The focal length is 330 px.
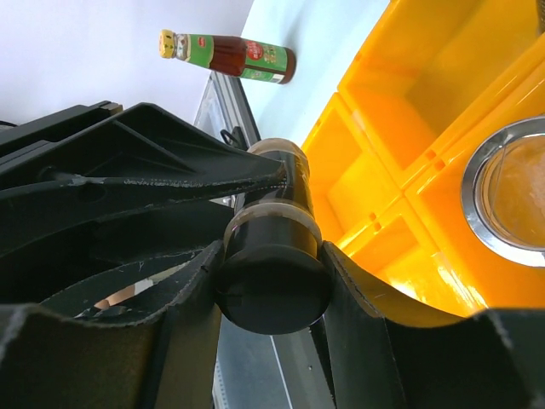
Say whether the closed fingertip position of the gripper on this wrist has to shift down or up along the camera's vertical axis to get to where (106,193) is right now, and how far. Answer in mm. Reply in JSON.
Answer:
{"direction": "up", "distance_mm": 22}

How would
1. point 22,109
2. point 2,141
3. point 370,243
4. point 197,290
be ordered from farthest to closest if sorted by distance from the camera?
point 22,109 > point 370,243 > point 2,141 > point 197,290

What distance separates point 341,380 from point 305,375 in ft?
1.501

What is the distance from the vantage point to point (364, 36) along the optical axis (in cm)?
37.2

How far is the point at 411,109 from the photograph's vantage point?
1.031 ft

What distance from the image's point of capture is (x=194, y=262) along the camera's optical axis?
0.367 feet

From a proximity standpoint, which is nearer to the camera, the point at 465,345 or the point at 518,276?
the point at 465,345

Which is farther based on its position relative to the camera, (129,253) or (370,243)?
(370,243)

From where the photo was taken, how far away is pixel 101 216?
130mm

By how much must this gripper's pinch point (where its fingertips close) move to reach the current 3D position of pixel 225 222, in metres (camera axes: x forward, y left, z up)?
(0.027, 0.026, 0.008)

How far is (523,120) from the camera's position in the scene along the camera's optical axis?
0.495 feet

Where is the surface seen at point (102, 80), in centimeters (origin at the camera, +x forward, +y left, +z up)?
(74.1, 39.1, 28.4)

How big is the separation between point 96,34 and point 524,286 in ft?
2.563

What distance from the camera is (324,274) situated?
11.3 cm

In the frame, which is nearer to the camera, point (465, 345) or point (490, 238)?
point (465, 345)

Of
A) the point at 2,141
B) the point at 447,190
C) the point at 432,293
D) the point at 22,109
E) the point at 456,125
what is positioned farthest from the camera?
the point at 22,109

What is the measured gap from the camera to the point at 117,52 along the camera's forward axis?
694 mm

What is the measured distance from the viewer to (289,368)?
1.793 ft

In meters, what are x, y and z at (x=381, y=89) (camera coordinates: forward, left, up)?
(0.306, -0.097, 0.109)

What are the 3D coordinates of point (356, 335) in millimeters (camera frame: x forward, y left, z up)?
(80, -19, -31)

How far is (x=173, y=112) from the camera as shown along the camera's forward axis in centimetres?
88.2

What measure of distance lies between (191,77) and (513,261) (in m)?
0.794

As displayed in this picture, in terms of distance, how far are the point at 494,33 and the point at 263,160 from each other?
0.740ft

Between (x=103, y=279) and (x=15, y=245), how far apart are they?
41mm

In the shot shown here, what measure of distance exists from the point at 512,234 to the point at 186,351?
15.9 centimetres

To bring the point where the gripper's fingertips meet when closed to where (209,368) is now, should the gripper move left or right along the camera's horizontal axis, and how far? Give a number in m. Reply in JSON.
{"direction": "left", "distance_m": 0.020}

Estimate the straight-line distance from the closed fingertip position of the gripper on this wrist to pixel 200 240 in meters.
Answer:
0.039
